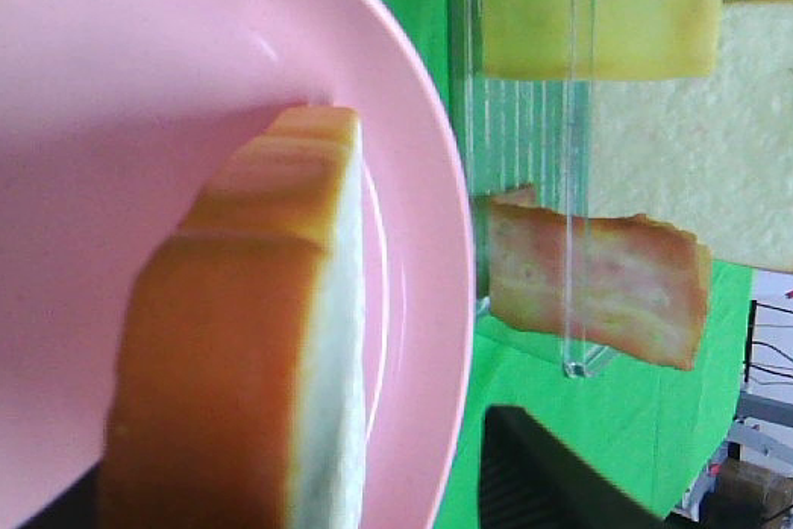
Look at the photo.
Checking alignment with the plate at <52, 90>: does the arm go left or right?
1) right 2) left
2)
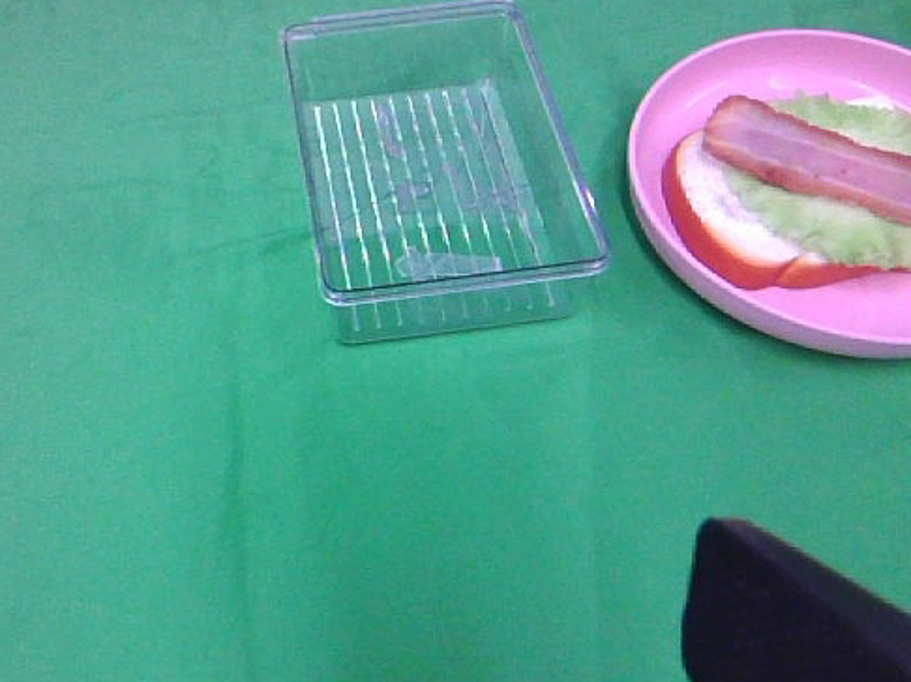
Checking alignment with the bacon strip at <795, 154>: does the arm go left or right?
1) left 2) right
2)
